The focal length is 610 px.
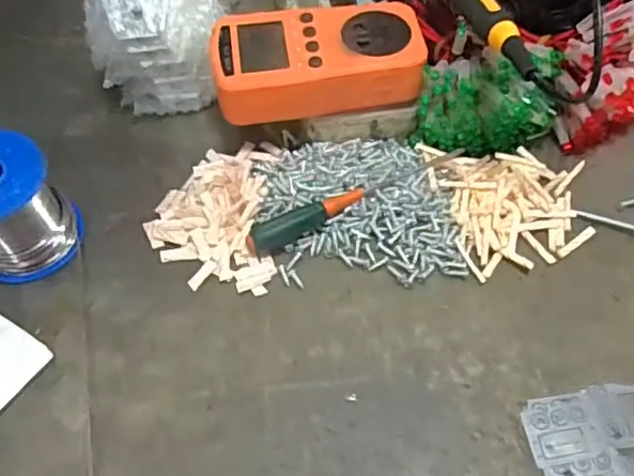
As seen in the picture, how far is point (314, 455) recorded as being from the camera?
30.2 centimetres

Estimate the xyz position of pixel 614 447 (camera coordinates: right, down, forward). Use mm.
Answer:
(151, 106, 298)

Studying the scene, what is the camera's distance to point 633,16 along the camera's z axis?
0.394 metres

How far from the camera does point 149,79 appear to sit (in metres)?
0.419

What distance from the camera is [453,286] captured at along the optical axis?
0.354 metres

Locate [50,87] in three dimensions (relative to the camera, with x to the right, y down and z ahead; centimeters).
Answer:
(-19.9, -11.2, 47.3)

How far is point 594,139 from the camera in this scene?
1.308ft

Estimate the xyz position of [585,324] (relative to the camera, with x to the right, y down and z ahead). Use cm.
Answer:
(15.3, 4.9, 34.0)

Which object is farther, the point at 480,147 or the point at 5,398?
the point at 480,147

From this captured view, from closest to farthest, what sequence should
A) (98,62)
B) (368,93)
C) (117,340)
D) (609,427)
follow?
(609,427) < (117,340) < (368,93) < (98,62)

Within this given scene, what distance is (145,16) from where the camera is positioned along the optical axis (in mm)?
380

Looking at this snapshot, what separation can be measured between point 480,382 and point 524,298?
0.060m

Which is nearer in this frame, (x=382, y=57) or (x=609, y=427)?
(x=609, y=427)

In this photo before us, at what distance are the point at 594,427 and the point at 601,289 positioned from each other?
0.086m

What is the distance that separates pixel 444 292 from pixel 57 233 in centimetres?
22.8

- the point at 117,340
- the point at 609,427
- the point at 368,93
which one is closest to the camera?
the point at 609,427

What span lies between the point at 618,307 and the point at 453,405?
11.7cm

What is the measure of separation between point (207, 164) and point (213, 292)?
86 mm

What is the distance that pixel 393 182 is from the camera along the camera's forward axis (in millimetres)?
385

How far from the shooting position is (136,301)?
0.355 metres

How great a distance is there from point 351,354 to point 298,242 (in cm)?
7.7

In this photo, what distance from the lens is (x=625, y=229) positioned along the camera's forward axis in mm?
370

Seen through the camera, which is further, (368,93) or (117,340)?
(368,93)
